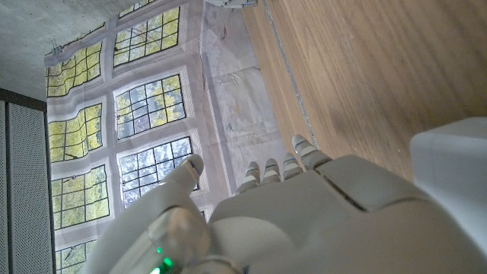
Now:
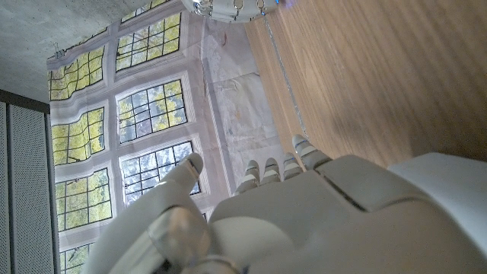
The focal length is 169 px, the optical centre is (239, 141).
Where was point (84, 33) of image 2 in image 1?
[82, 29]
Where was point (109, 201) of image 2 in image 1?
[106, 198]
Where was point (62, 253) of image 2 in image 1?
[57, 251]
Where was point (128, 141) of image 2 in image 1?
[126, 138]
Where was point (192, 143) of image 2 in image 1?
[191, 139]
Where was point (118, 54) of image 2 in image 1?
[116, 49]
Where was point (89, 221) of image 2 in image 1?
[86, 220]
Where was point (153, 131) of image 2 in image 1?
[151, 127]
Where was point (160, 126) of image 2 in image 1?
[158, 122]
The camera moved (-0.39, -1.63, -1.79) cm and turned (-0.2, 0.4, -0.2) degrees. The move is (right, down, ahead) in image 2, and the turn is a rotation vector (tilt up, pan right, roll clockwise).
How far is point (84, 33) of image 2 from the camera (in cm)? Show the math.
In image 1: (82, 29)
Lens distortion: small, but non-square pixels can throw off triangulation
Estimated depth ≈ 92.6 cm
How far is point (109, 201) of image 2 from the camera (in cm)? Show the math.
In image 1: (106, 198)
Lens distortion: small, but non-square pixels can throw off triangulation
Estimated depth ≈ 61.5 cm
